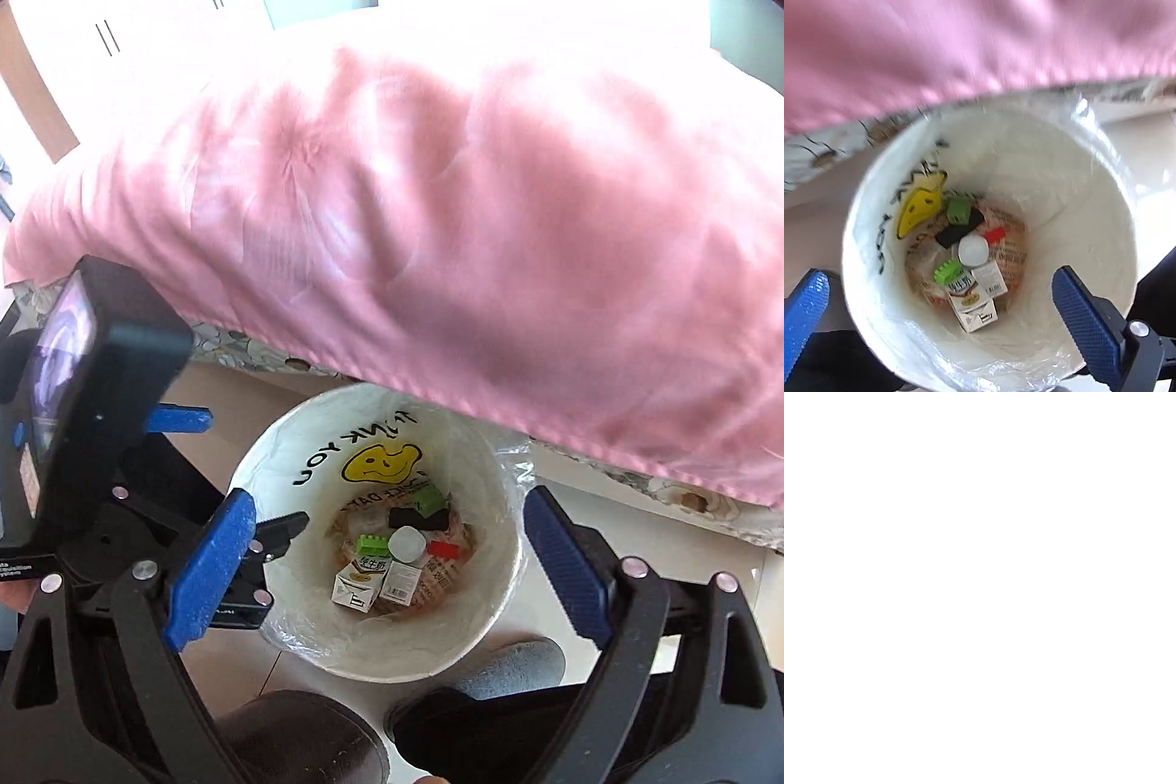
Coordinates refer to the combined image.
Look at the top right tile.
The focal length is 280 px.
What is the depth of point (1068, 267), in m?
0.104
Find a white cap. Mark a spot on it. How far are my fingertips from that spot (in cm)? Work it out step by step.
Where the fingertips would meet: at (941, 266), depth ~ 13.1 cm
White cap: at (973, 250), depth ~ 42.3 cm
Forward = object depth - fingertip depth = 42.3 - 13.1 = 29.2 cm
Right of the fingertips ~ 4.7 cm
Down from the fingertips ~ 5.2 cm
Straight-line distance = sqrt(forward**2 + right**2 + down**2) = sqrt(29.2**2 + 4.7**2 + 5.2**2) = 30.0 cm
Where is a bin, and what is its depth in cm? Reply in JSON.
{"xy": [1100, 210], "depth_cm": 24.0}
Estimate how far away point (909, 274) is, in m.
0.416
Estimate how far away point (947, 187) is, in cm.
37.4
